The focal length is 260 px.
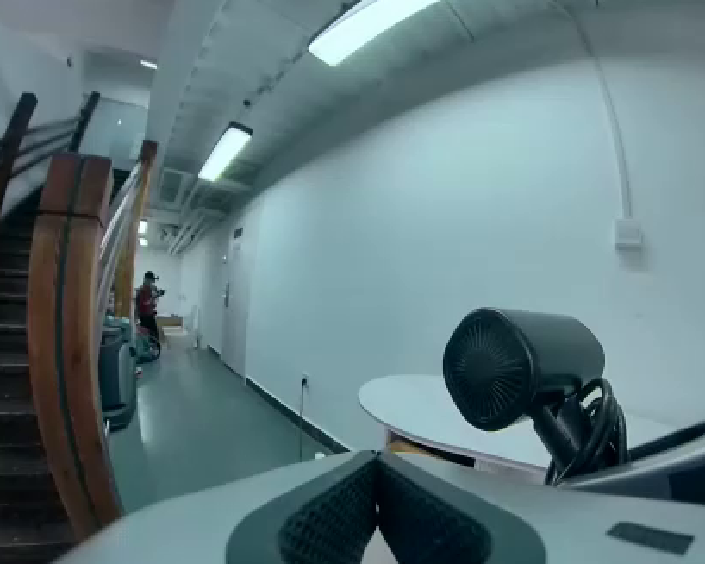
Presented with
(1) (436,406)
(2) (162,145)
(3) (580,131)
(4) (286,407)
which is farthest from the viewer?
(2) (162,145)

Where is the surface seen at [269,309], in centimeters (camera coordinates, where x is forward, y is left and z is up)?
(247.3, 80.1, -25.4)

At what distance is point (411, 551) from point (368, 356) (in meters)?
1.414

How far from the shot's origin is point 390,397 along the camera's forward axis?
2.149ft

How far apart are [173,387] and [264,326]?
125.1cm

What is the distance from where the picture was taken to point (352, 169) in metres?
1.805

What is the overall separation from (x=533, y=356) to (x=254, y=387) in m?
2.936

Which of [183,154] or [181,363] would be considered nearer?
[183,154]

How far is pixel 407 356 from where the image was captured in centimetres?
122.7

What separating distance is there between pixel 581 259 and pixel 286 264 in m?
2.098

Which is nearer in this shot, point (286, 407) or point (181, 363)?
point (286, 407)

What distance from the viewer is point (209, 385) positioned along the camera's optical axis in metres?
2.616

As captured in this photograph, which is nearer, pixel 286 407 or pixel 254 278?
pixel 286 407

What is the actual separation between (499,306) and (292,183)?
221.1 centimetres

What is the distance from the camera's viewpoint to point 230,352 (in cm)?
331.0

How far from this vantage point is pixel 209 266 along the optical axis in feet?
15.250

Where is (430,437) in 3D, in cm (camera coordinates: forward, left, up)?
(43.0, -14.8, -29.6)

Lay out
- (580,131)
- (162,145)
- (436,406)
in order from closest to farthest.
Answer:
(436,406)
(580,131)
(162,145)

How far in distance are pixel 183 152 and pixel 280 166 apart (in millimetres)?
1236

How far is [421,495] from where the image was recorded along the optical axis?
0.196 ft

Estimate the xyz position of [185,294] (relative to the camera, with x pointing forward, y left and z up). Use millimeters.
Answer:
(4616, 3202, -146)

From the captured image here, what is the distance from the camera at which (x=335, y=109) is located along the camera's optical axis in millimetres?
2139

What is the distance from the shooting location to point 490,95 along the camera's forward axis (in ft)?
3.600
